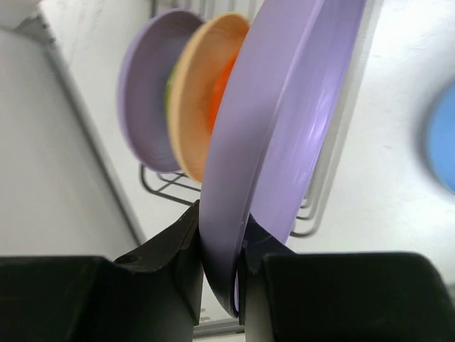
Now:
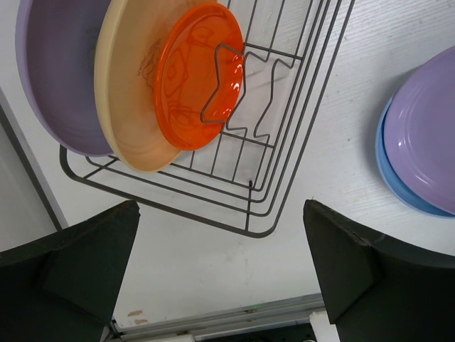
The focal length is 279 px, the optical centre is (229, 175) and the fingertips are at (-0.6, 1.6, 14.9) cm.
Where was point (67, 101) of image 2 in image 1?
[147, 133]
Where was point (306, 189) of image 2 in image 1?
[348, 194]
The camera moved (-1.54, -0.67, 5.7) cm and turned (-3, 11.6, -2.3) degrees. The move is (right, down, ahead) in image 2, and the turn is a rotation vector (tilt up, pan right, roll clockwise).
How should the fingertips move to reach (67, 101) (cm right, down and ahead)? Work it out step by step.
Match in image 1: (147, 133)
Lens distortion: small, but there's too little parallax to triangulate reliably
Estimated depth ~ 24.6 cm
Right of the camera ~ -14.5 cm
Down from the camera ~ -6.5 cm
From the fingertips = (right, down, depth) - fingertips = (-14.5, -6.5, 24.6) - (-0.6, 1.6, 14.9) = (-13.9, -8.1, 9.7) cm
Between the fingers? no
